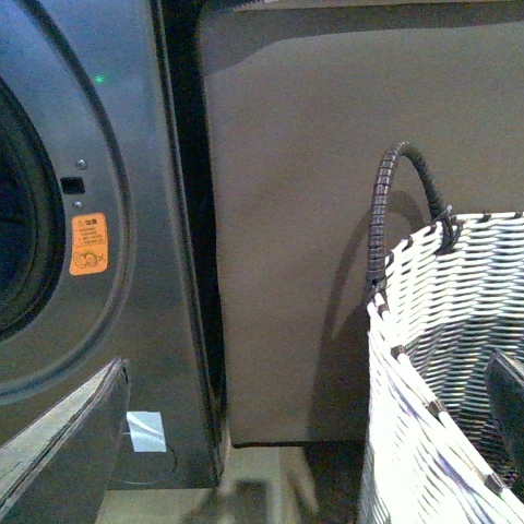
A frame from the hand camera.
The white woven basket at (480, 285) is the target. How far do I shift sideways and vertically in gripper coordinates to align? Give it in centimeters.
right 21.0 cm, down 16.2 cm
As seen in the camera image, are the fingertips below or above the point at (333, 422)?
above
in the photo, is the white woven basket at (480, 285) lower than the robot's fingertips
no
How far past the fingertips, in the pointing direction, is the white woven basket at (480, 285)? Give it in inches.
approximately 11.4 in
